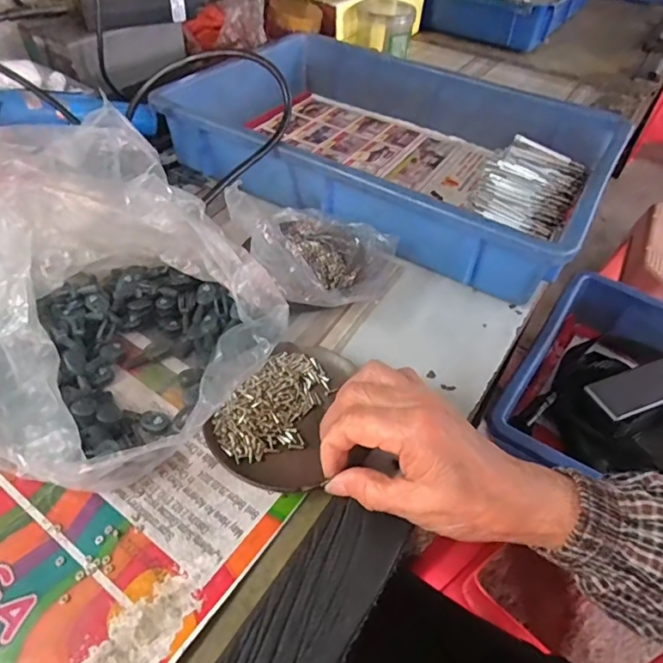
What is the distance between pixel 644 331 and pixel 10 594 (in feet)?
2.185

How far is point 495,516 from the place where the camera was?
0.255m

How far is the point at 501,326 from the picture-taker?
42.6cm

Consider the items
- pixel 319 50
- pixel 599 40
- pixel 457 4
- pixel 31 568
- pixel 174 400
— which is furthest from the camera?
pixel 599 40

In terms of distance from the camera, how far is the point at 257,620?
10.14 inches

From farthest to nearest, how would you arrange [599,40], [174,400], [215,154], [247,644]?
[599,40]
[215,154]
[174,400]
[247,644]

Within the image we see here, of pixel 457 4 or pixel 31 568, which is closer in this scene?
pixel 31 568

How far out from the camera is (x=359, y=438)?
0.273 meters

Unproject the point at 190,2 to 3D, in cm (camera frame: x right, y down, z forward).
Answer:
(-16.9, -39.4, 60.0)

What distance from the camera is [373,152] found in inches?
24.07

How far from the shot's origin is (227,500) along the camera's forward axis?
0.307 m

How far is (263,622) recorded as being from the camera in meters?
0.257

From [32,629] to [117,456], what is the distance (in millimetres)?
96

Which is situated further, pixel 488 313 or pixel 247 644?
pixel 488 313

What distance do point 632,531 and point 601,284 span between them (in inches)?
16.80

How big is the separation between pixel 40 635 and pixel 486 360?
0.336m

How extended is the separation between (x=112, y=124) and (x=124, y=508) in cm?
31.0

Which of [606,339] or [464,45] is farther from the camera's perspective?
[464,45]

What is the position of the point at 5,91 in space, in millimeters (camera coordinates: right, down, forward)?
(-311, -229, 479)

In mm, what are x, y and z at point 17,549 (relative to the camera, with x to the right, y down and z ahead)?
(-176, 122, 282)

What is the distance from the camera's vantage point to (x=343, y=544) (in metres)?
0.283

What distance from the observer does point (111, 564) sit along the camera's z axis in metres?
0.277

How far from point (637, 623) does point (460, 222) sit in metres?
0.287
